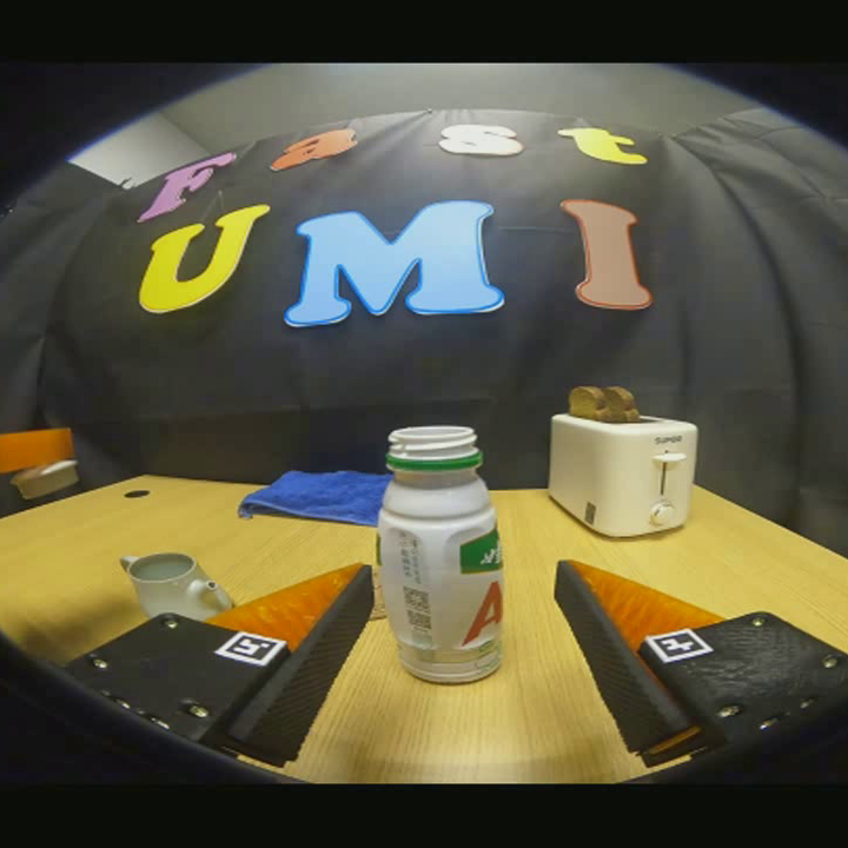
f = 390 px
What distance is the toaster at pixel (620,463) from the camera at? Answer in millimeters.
406 millimeters
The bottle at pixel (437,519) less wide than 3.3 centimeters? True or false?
false
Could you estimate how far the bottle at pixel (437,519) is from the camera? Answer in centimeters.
17.5 centimeters
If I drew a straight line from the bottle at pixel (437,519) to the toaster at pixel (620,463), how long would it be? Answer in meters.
0.304 meters
